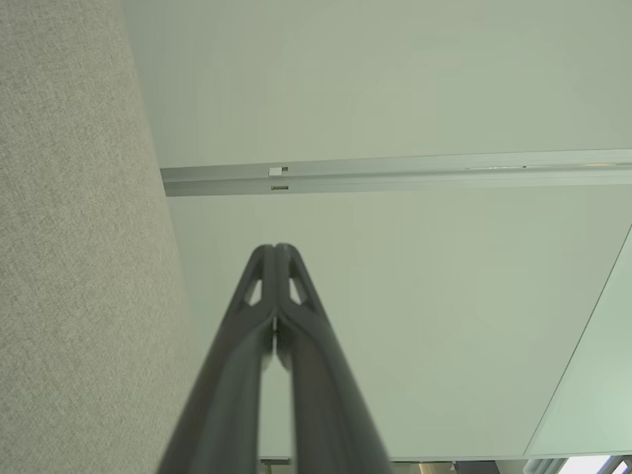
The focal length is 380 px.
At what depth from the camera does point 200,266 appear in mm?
862

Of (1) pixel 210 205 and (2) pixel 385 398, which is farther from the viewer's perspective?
(2) pixel 385 398

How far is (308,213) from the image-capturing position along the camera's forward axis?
2.627 feet

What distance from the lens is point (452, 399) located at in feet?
3.595

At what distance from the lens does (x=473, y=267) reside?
34.22 inches

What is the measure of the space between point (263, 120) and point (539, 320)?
77.3cm

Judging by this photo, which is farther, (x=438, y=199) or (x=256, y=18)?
(x=438, y=199)

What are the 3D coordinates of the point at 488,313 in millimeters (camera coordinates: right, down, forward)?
(396, 176, 934)

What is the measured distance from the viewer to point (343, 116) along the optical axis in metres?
0.687

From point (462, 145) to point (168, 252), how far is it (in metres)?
0.562

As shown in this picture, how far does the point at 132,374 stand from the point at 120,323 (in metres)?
0.050

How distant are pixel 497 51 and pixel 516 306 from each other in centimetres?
55.9

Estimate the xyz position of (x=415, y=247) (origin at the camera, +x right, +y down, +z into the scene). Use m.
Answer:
(0.210, 0.021, 0.842)

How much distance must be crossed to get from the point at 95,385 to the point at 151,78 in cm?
56.0

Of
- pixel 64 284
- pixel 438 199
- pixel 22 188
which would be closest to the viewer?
pixel 22 188

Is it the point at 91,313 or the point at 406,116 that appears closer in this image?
the point at 91,313

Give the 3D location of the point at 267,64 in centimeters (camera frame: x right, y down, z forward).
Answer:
(-7.9, -29.2, 63.3)

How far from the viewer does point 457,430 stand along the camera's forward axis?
1169mm

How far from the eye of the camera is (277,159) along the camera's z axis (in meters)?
0.726

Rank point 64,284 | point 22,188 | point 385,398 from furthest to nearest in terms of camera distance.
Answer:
1. point 385,398
2. point 64,284
3. point 22,188

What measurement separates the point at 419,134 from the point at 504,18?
20.8cm

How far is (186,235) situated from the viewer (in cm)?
81.8

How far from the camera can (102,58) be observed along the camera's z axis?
10.46 inches
